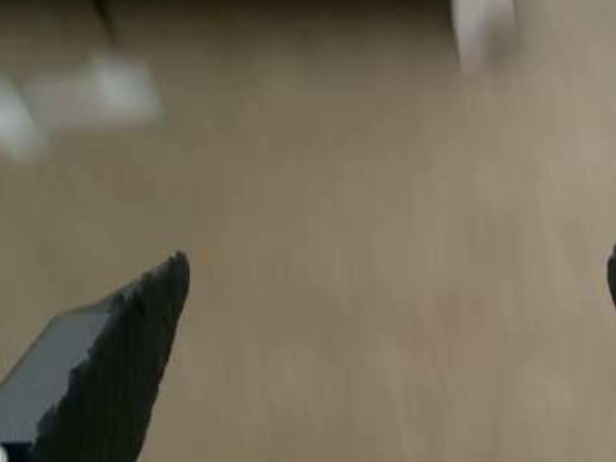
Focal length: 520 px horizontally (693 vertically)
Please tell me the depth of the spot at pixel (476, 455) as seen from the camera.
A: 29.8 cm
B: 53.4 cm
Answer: B
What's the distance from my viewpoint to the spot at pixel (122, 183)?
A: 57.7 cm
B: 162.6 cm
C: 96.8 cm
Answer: C
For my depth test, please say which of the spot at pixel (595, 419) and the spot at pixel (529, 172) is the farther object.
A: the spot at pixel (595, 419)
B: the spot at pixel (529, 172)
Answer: B
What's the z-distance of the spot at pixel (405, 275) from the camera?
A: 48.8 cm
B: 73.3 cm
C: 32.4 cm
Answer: B
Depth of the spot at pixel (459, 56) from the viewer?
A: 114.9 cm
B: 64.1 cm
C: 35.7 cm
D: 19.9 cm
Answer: A
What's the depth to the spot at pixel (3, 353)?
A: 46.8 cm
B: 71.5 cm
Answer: B
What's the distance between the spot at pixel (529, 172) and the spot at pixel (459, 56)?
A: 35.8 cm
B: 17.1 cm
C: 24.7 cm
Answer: A
